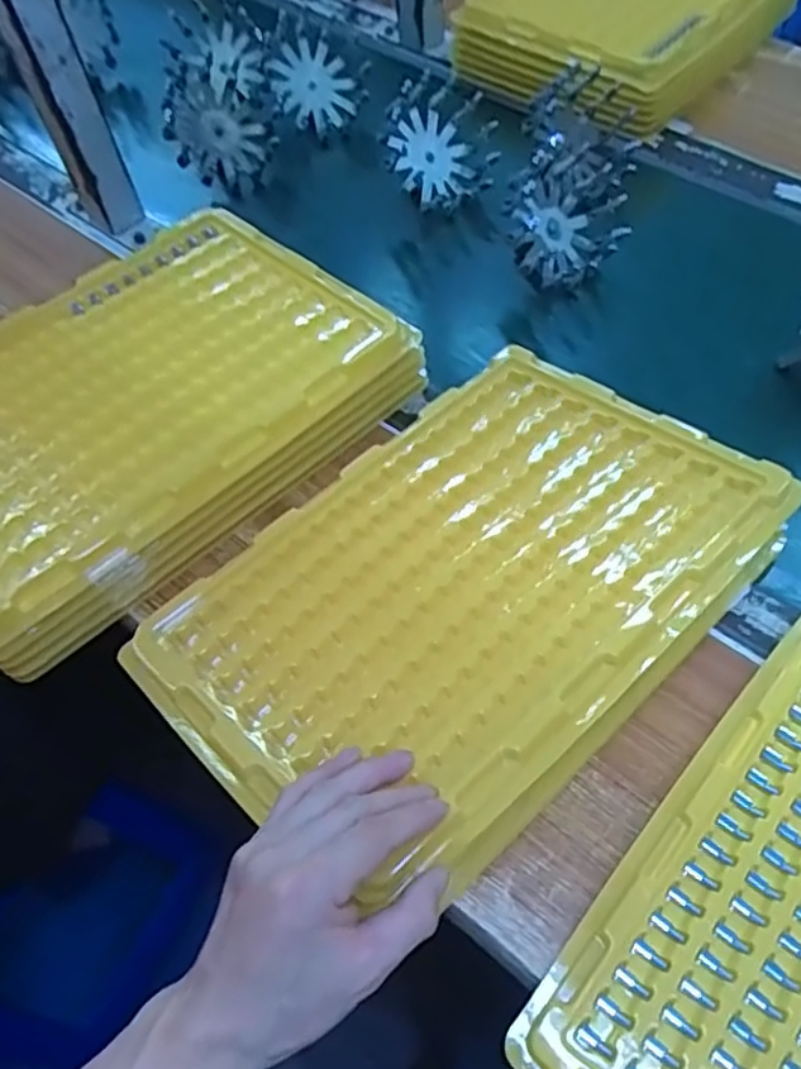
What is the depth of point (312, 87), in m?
0.815
